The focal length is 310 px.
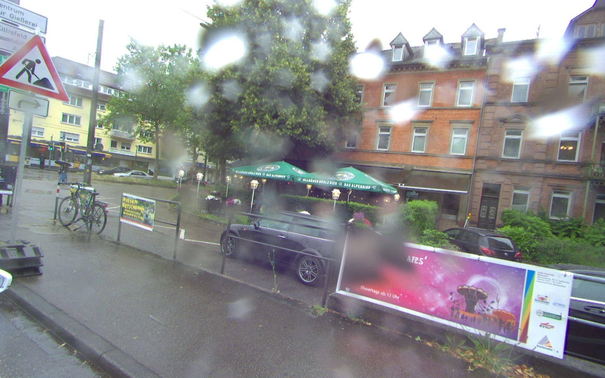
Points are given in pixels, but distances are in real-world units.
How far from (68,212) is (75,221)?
1.83 feet

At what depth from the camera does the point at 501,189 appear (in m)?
21.3

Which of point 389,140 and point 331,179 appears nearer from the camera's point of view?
point 331,179

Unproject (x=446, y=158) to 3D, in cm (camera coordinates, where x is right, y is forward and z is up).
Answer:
(1057, 2311, 280)

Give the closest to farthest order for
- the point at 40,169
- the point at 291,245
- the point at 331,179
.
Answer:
the point at 291,245 < the point at 331,179 < the point at 40,169

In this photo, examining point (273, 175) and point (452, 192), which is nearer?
point (273, 175)

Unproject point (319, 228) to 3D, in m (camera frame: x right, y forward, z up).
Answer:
(0.41, 8.01, -0.76)

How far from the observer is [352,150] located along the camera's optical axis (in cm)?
2659

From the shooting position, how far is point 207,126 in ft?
69.1

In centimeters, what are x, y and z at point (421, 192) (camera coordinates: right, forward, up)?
(904, 2384, 35)

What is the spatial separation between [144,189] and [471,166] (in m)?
27.6

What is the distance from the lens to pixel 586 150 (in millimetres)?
19260

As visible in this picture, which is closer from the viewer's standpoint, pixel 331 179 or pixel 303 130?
pixel 331 179

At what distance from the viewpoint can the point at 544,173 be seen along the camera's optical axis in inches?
796

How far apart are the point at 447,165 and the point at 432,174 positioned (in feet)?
4.19

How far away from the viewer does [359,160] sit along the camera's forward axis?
86.5 feet

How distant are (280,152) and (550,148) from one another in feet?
60.0

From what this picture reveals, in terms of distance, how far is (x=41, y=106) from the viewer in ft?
13.3

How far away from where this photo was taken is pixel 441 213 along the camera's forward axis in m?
23.3

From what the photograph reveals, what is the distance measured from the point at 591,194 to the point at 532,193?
9.61 feet

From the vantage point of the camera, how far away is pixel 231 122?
63.2ft

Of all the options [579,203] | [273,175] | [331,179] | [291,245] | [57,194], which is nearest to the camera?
[291,245]

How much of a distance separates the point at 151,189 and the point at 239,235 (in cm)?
2603
